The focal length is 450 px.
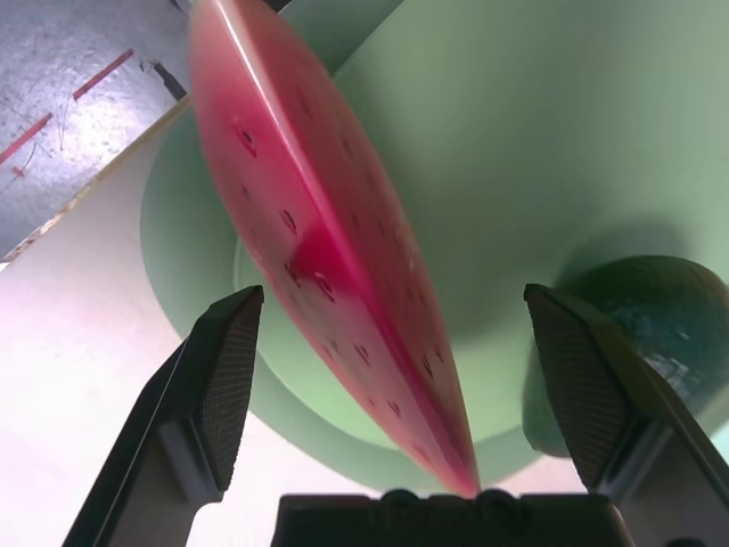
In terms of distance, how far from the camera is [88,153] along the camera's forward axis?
2.627 ft

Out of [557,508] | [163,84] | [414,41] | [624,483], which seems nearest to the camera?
[557,508]

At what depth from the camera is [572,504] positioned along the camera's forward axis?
6.2 centimetres

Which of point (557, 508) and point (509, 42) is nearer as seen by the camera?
point (557, 508)

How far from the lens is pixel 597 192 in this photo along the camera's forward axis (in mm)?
157

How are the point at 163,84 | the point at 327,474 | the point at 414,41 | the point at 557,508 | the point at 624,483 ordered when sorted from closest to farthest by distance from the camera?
the point at 557,508 < the point at 624,483 < the point at 414,41 < the point at 327,474 < the point at 163,84

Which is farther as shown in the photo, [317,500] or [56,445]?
[56,445]

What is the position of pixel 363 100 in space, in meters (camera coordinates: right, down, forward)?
(0.002, -0.051, 0.131)

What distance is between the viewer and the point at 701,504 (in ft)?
0.218

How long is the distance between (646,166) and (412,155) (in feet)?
0.285

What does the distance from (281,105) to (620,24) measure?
0.387 ft

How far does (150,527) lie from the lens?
70mm

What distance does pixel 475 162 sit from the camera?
14.5cm

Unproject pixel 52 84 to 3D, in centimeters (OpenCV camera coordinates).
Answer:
(-51.8, -31.9, 75.1)

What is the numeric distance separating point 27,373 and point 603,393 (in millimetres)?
170

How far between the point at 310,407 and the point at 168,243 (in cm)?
8.1

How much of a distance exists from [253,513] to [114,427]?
2.71 inches

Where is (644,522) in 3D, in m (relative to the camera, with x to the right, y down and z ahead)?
(0.050, 0.043, 0.077)

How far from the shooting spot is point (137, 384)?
0.520ft

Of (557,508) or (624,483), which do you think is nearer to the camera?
(557,508)

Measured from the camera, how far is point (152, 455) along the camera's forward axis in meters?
0.071

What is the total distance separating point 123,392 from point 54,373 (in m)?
0.023

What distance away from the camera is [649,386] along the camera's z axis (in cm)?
7.9
